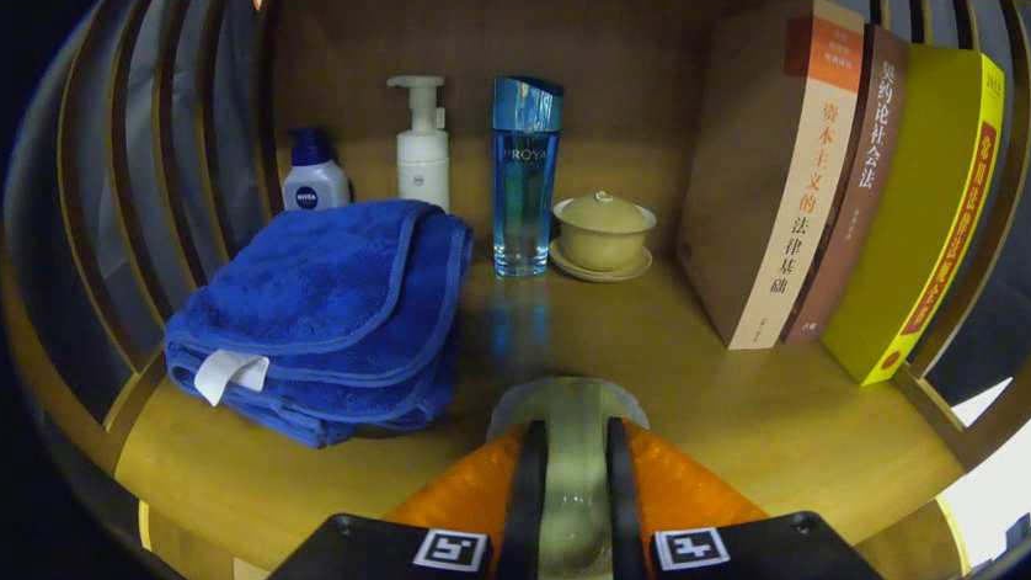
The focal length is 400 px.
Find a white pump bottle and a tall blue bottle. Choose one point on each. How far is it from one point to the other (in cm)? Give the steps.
White pump bottle: at (422, 145), depth ≈ 30.2 cm
Tall blue bottle: at (527, 176), depth ≈ 30.8 cm
Offset in the image plane ≈ 9.5 cm
Depth offset = 30.8 − 30.2 = 0.6 cm
Total distance = √(offset in the image plane² + depth offset²) = √(9.5² + 0.6²) = 9.5 cm
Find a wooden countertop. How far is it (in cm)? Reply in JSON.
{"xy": [760, 415], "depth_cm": 21.6}
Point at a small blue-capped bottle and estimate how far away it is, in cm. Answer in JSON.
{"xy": [315, 176], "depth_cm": 29.4}
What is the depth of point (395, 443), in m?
0.17
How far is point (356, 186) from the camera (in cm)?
34.8
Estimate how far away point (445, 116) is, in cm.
32.6
